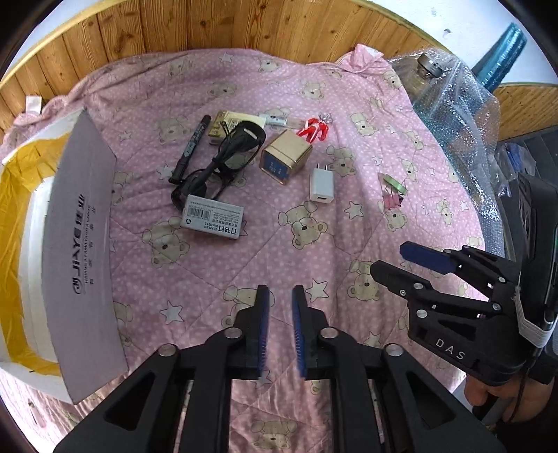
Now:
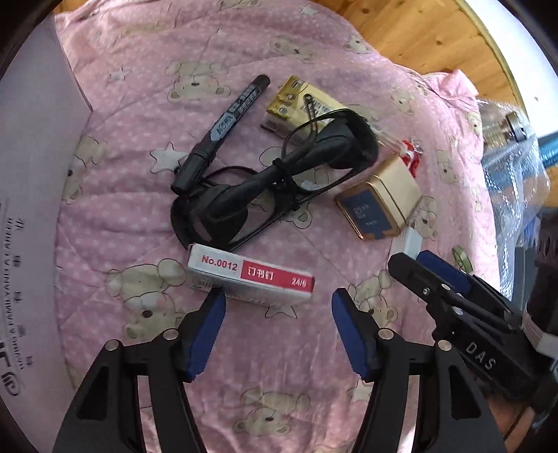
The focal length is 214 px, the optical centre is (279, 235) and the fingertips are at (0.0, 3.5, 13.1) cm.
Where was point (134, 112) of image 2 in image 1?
[142, 154]
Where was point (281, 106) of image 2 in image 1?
[215, 130]
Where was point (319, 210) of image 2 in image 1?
[251, 175]
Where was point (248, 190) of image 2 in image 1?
[204, 176]
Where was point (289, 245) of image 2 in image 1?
[234, 196]
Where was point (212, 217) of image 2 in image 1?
[190, 189]
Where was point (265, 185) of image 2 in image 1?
[211, 171]
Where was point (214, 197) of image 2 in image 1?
[189, 184]
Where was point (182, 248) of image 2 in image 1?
[179, 211]
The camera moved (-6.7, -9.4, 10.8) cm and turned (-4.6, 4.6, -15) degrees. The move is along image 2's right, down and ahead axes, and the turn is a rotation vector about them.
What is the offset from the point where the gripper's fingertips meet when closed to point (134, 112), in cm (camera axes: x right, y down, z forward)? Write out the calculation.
In image 1: (142, 154)
Lens distortion: too large to triangulate
Estimated depth ~ 12.1 cm
Right of the camera ~ -11.6 cm
Down from the camera ~ -9.9 cm
Offset = (right, down, depth) - fingertips = (-11.6, -9.9, 12.1) - (0.0, 3.5, 13.1) = (-11.6, -13.4, -1.0) cm
Between the fingers? no
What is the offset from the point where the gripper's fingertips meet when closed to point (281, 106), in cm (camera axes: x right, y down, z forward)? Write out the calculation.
In image 1: (215, 130)
Lens distortion: too large to triangulate
Estimated depth ~ 14.1 cm
Right of the camera ~ 0.2 cm
Down from the camera ~ -9.8 cm
Offset = (right, down, depth) - fingertips = (0.2, -9.8, 14.1) - (0.0, 3.5, 13.1) = (0.2, -13.3, 1.0) cm
Between the fingers? no
